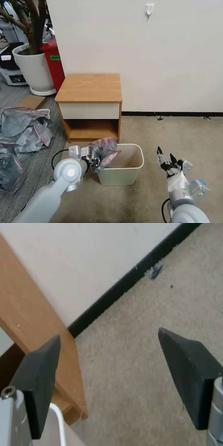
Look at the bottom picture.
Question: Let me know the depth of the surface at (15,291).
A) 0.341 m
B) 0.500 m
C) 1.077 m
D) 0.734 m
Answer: B

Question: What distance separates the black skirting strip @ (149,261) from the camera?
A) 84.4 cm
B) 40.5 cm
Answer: A

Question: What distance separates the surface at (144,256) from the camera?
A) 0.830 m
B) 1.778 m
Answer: A

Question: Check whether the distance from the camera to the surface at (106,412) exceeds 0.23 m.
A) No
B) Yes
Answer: B

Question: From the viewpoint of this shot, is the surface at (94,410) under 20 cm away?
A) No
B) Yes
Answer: A

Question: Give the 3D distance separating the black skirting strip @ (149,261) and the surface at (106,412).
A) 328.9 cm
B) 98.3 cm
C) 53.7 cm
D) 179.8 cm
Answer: C

